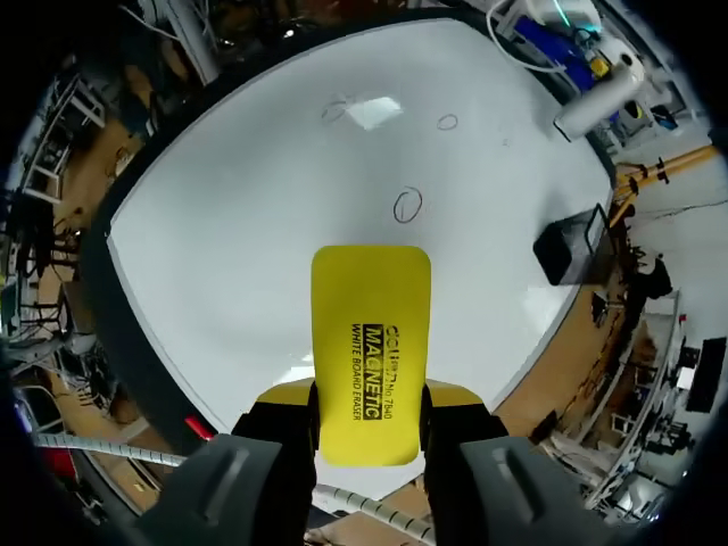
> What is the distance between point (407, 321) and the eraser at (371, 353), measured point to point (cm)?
Looks like 2.0 centimeters.
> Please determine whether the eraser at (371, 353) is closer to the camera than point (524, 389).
Yes.
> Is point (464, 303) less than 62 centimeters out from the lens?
Yes.
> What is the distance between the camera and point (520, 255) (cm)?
I'd say 27.1 centimeters.
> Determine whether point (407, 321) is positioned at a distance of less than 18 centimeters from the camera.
Yes.
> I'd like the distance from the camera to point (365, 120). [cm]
The camera is 25.4 centimeters from point (365, 120).
